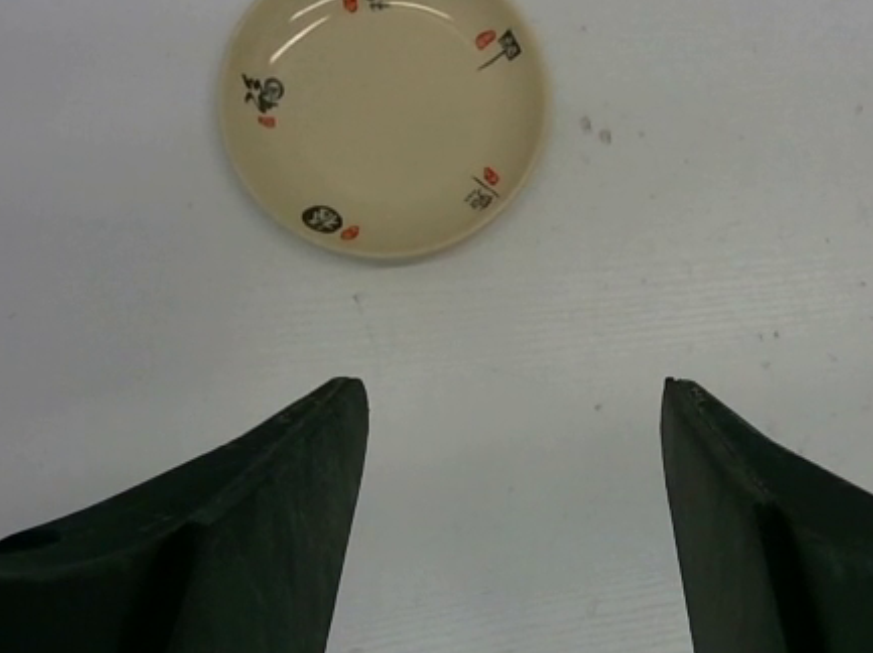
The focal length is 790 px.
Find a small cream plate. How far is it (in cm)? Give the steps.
Position in the image: (386, 83)
Endpoints: (220, 81), (544, 121)
Apparent size = sqrt((544 - 220)^2 + (121 - 81)^2) = 326 px
Physical size ≈ 14.8 cm
Distance from the camera = focal length * physical size / apparent size = 790 * 14.8 / 326 = 35.9 cm
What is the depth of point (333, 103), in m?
0.366
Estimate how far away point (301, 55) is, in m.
0.364
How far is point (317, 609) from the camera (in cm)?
12.1
